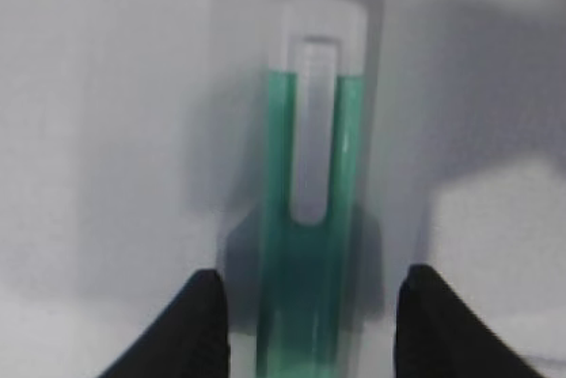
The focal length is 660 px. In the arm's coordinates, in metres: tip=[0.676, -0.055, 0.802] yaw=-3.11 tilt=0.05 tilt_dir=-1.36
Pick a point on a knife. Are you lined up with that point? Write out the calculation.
Knife: pixel (306, 297)
Spot straight below the gripper: (308, 287)
Offset right in the picture: about -0.001 m
Offset up in the picture: about 0.002 m
Picture right, in the arm's axes = (cos(yaw), sin(yaw)) = (cos(-3.11), sin(-3.11)) = (-1.000, -0.032)
Picture up, in the arm's axes = (-sin(yaw), cos(yaw)) = (0.032, -1.000)
Move = offset right * picture right + offset up * picture up = -0.001 * (-1.000, -0.032) + 0.002 * (0.032, -1.000) = (0.001, -0.002) m
Target = tip + move = (0.676, -0.055) + (0.001, -0.002) = (0.677, -0.057) m
Distance to move = sqrt(0.001^2 + (-0.002)^2) = 0.002 m
Lined up (within 0.02 m)? 0.002 < 0.02, so yes
